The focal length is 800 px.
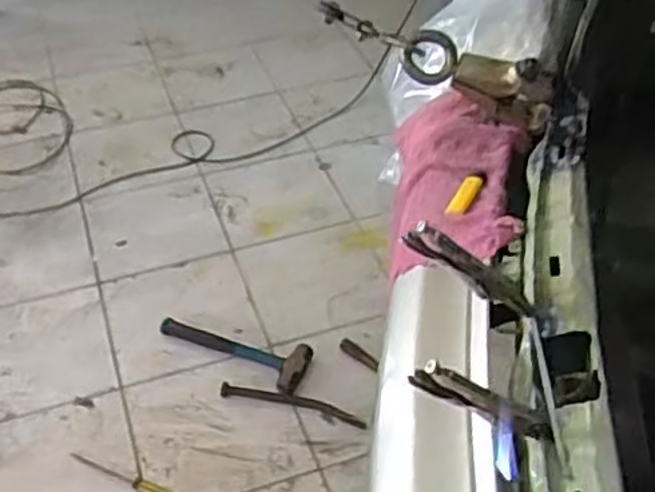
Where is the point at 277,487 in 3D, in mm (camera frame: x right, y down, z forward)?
(-90, 435, 1421)

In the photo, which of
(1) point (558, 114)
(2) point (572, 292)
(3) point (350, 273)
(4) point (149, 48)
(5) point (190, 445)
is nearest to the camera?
(2) point (572, 292)

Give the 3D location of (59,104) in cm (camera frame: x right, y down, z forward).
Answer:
(-77.9, -41.0, 232.9)

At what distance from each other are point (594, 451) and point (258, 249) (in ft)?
4.222

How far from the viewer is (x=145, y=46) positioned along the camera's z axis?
8.264 ft

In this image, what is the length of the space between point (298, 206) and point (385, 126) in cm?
44.8

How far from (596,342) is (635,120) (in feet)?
2.116

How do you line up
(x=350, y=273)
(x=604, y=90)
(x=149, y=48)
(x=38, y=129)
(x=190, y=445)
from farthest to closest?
(x=149, y=48) → (x=38, y=129) → (x=350, y=273) → (x=190, y=445) → (x=604, y=90)

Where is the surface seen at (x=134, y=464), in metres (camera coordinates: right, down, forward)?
(-0.353, 0.399, 1.443)

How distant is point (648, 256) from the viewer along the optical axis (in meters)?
1.157

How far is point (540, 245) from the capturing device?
86.1 centimetres

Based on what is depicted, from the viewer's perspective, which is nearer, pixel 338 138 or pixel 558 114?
pixel 558 114

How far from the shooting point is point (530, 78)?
101.8 cm

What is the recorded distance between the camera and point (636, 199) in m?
1.286

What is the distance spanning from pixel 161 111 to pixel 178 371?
0.902 meters

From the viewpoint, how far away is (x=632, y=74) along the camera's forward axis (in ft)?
4.074

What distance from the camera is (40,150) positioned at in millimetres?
2180

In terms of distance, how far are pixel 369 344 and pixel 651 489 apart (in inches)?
37.26

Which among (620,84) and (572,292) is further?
(620,84)

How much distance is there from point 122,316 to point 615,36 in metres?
1.114

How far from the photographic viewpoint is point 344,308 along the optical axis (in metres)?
1.732

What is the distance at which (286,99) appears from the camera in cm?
242.5

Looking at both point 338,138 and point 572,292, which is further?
point 338,138
